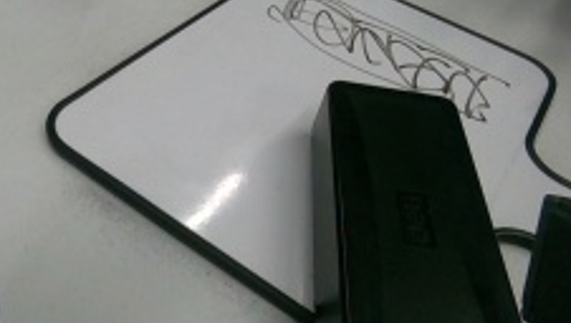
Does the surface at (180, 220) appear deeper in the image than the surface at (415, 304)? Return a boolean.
true
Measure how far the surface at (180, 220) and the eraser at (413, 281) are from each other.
7.8 centimetres
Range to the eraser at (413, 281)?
15.2 centimetres
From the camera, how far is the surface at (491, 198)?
22.6 centimetres
